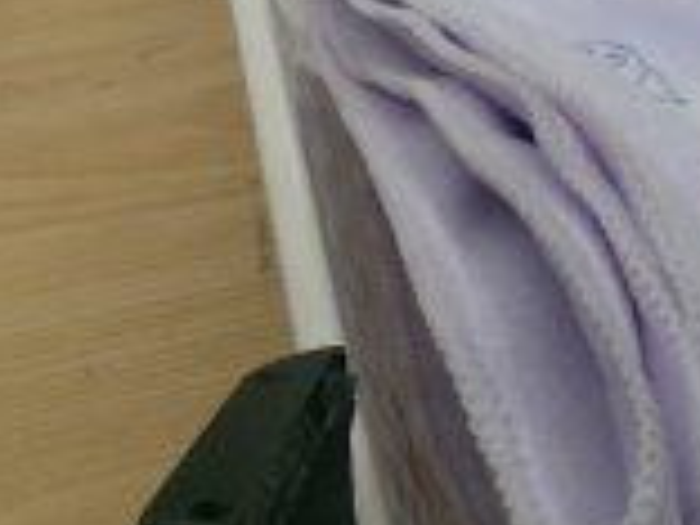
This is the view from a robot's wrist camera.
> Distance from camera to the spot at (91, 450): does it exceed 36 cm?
no
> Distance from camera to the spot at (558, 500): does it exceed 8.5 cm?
yes
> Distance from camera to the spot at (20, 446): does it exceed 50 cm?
no
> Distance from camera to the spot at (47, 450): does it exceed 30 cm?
no
